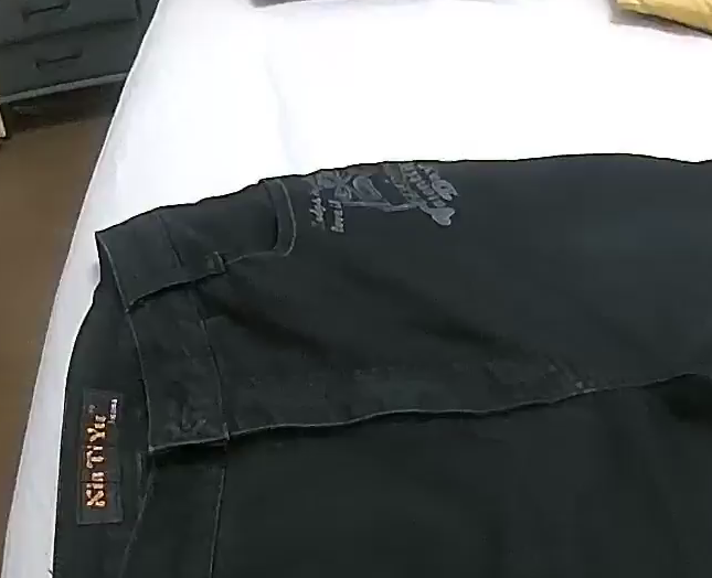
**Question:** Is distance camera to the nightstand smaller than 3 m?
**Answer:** yes

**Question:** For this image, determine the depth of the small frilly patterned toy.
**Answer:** small frilly patterned toy not found

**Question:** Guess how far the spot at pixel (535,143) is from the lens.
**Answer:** 0.576 m

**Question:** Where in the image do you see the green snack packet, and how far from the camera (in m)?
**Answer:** no green snack packet in this image

